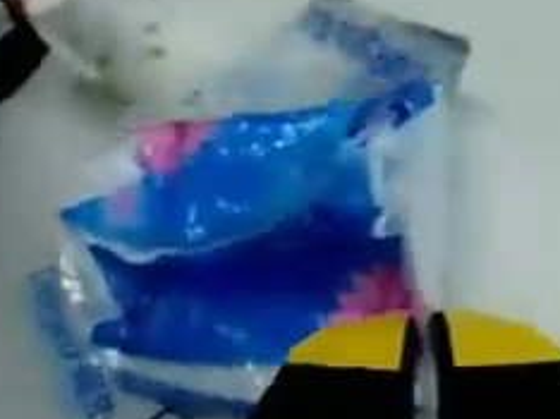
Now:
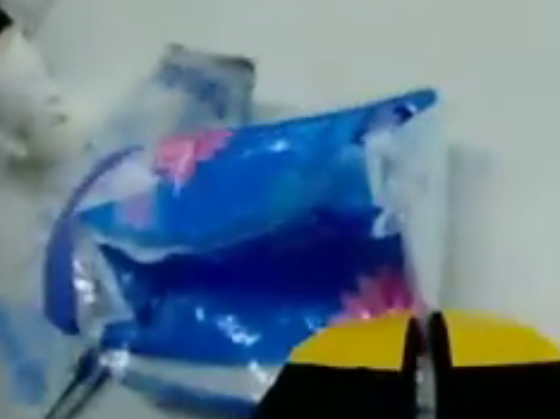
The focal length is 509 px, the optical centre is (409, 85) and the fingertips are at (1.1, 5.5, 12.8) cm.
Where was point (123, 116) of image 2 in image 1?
[252, 69]
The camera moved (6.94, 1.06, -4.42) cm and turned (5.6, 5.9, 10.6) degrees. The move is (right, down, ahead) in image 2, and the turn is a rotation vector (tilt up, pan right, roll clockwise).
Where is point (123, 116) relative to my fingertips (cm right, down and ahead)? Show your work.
In image 1: (252, 69)
Lens distortion: too large to triangulate
Depth ≈ 26.4 cm
Right of the camera ≈ -16.8 cm
Down from the camera ≈ 1.8 cm
From the fingertips = (right, down, depth) - fingertips = (-16.8, 1.8, 26.4) - (1.1, 5.5, 12.8) = (-17.9, -3.7, 13.6) cm
If I closed now, would that point be between the fingertips? no
